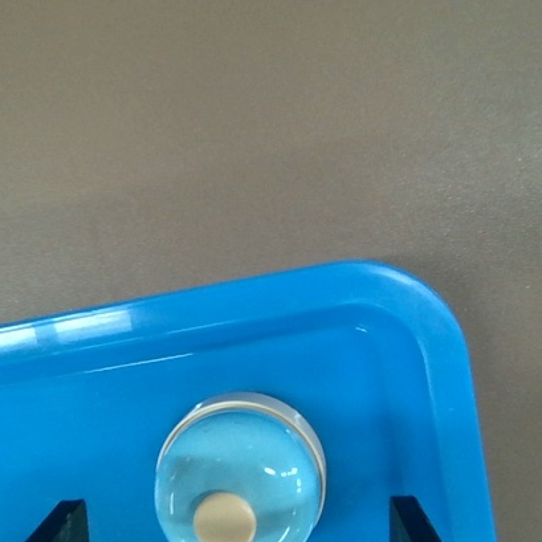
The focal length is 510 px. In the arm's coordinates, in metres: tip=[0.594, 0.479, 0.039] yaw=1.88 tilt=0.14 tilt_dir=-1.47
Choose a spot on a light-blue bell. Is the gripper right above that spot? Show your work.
Light-blue bell: at (241, 484)
Where the gripper would land: (238, 506)
Gap right in the image ≈ 0.000 m
Gap up in the image ≈ 0.007 m
Image right, in the arm's axes = (cos(yaw), sin(yaw)) = (cos(1.88), sin(1.88)) = (-0.304, 0.953)
Image up, in the arm's axes = (-sin(yaw), cos(yaw)) = (-0.953, -0.304)
Move = gap right * image right + gap up * image up = 0.000 * (-0.304, 0.953) + 0.007 * (-0.953, -0.304) = (-0.007, -0.002) m
New position = tip + move = (0.594, 0.479) + (-0.007, -0.002) = (0.587, 0.477) m
Distance to move = sqrt((-0.007)^2 + (-0.002)^2) = 0.007 m
Lined up (within 0.02 m)? 0.007 < 0.02, so yes
